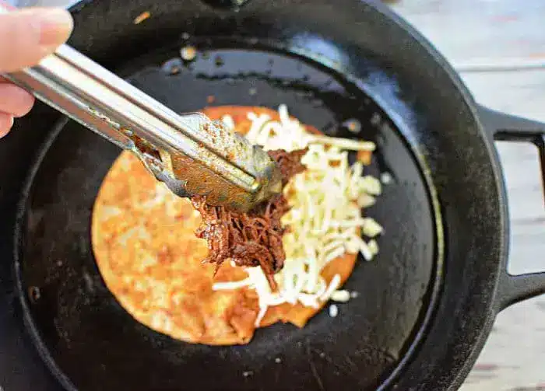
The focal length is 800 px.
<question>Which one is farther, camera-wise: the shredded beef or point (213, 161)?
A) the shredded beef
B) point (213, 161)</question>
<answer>A</answer>
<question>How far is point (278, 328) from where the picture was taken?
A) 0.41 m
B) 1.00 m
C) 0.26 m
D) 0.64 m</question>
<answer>A</answer>
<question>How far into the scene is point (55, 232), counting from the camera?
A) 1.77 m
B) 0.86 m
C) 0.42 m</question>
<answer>C</answer>
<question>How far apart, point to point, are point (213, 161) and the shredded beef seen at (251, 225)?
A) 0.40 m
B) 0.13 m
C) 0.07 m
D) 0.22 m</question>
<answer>C</answer>
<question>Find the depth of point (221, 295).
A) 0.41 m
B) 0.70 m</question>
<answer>A</answer>
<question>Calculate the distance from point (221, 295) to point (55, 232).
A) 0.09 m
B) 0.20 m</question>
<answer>A</answer>
